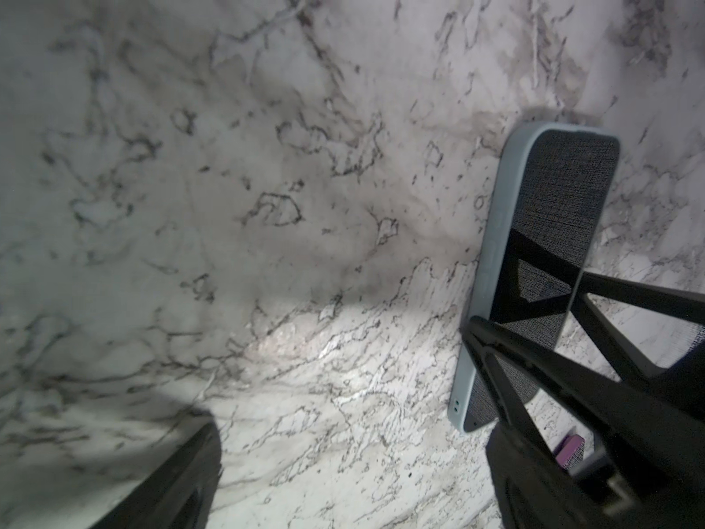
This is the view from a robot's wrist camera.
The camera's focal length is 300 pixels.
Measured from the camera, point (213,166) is 0.07 m away.
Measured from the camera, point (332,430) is 0.12 m away.
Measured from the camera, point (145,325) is 0.07 m away.
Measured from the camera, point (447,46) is 0.09 m away.
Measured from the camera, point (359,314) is 0.11 m away.
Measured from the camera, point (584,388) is 0.09 m away.
